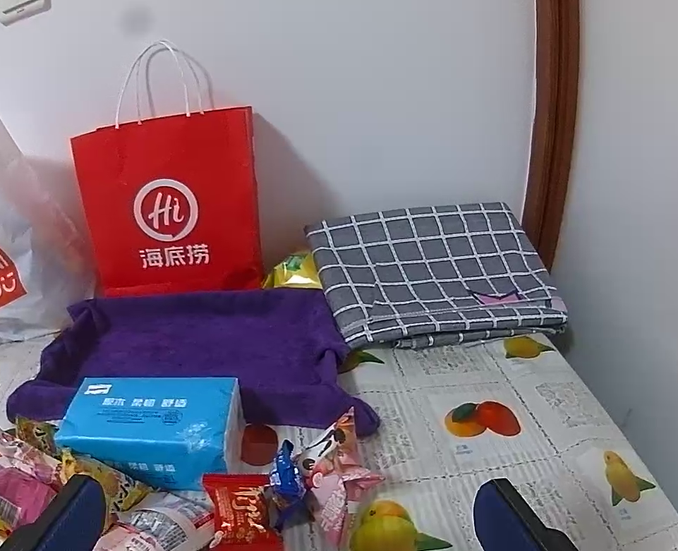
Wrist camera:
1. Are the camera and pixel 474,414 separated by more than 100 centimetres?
nope
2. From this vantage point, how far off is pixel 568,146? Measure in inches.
24.5
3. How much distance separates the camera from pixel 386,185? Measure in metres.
0.669
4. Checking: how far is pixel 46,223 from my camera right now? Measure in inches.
19.3
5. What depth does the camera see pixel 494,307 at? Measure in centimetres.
55.5
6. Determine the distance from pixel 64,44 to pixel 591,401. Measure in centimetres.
83.8
